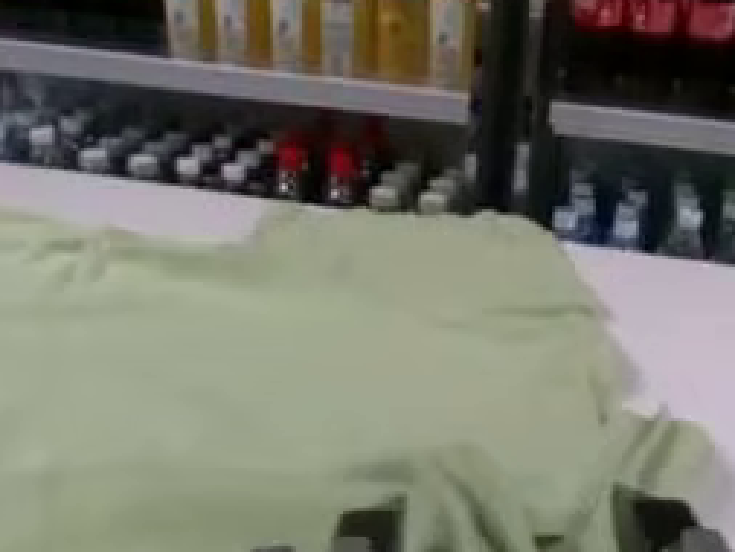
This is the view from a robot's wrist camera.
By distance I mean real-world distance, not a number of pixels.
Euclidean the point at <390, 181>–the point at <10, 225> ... 90cm
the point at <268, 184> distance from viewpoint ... 143cm
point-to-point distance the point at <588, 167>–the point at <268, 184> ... 48cm
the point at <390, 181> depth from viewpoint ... 140cm
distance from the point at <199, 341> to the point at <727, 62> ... 96cm
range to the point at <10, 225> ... 53cm
